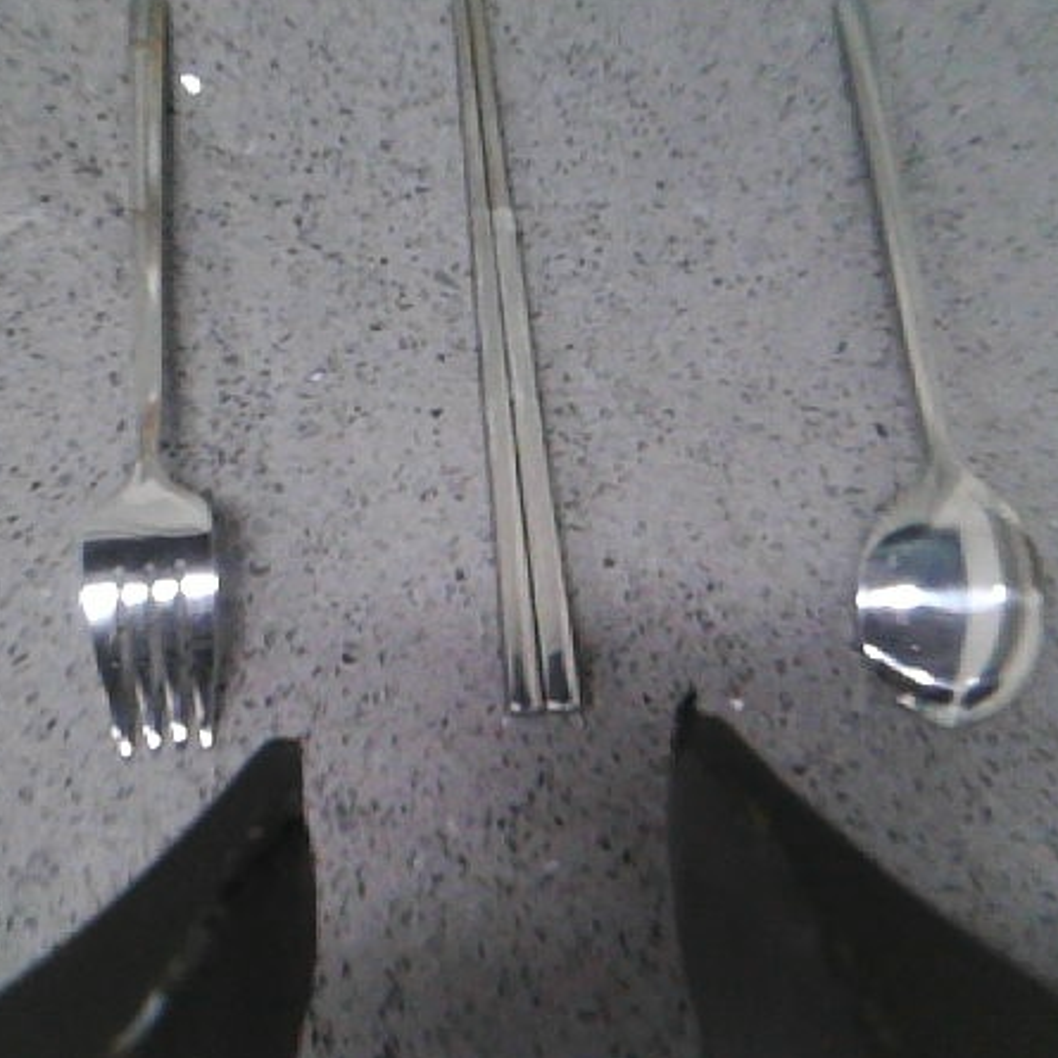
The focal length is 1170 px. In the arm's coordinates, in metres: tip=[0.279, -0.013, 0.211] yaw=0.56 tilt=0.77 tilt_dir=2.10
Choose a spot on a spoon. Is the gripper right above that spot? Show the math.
Spoon: pixel (949, 597)
Where the gripper would land: (483, 901)
Offset right in the image ~ 0.094 m
Offset up in the image ~ 0.056 m
Image right, in the arm's axes = (cos(yaw), sin(yaw)) = (cos(0.56), sin(0.56)) = (0.847, 0.531)
Image up, in the arm's axes = (-sin(yaw), cos(yaw)) = (-0.531, 0.847)
Move = offset right * image right + offset up * image up = 0.094 * (0.847, 0.531) + 0.056 * (-0.531, 0.847) = (0.050, 0.097) m
Goal = tip + move = (0.279, -0.013) + (0.050, 0.097) = (0.329, 0.084) m
Length of the move = sqrt(0.050**2 + 0.097**2) = 0.109 m
Lined up (within 0.02 m)? 0.109 >= 0.02, so no
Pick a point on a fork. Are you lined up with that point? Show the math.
Fork: pixel (148, 543)
Where the gripper would land: (483, 901)
Offset right in the image ~ -0.063 m
Offset up in the image ~ 0.064 m
Image right, in the arm's axes = (cos(yaw), sin(yaw)) = (cos(0.56), sin(0.56)) = (0.847, 0.531)
Image up, in the arm's axes = (-sin(yaw), cos(yaw)) = (-0.531, 0.847)
Move = offset right * image right + offset up * image up = -0.063 * (0.847, 0.531) + 0.064 * (-0.531, 0.847) = (-0.087, 0.021) m
Goal = tip + move = (0.279, -0.013) + (-0.087, 0.021) = (0.192, 0.008) m
Length of the move = sqrt((-0.087)**2 + 0.021**2) = 0.089 m
Lined up (within 0.02 m)? 0.089 >= 0.02, so no
